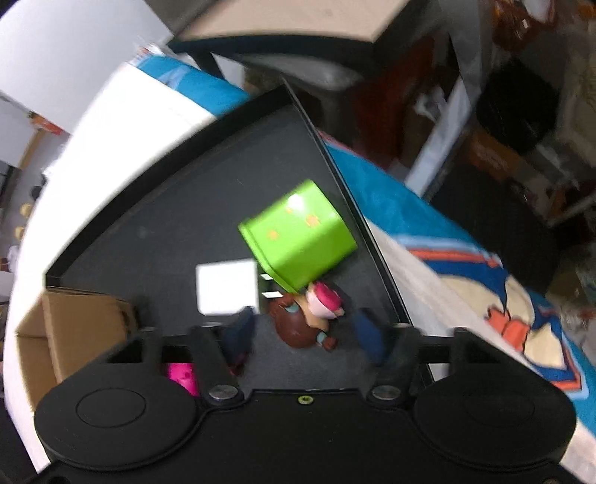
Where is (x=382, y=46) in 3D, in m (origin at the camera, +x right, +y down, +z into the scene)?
(0.072, -0.188, 0.205)

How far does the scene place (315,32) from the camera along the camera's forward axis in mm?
213

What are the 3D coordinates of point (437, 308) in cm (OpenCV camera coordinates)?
(8.6, 4.1, 16.4)

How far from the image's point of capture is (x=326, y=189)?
0.668 ft

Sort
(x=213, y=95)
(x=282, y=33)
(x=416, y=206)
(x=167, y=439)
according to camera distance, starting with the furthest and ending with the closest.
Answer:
(x=213, y=95) > (x=282, y=33) > (x=416, y=206) > (x=167, y=439)

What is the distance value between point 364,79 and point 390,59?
3.7cm

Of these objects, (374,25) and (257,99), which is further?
(374,25)

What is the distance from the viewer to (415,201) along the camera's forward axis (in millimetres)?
207

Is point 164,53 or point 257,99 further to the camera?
point 164,53

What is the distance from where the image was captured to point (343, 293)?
18.7 centimetres

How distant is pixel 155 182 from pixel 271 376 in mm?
210

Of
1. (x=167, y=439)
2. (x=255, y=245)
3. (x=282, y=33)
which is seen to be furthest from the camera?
(x=282, y=33)

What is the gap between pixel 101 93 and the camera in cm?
35.9

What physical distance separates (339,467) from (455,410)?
28mm

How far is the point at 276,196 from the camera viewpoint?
213mm

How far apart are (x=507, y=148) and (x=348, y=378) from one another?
523mm

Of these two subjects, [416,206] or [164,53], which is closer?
[416,206]

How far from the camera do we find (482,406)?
0.04 m

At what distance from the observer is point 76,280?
0.28m

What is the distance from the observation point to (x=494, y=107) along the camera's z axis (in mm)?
370

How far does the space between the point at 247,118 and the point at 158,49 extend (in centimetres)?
37.0

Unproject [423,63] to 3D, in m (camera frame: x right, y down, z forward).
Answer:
(0.241, -0.373, 0.441)

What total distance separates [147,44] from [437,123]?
1.39 m
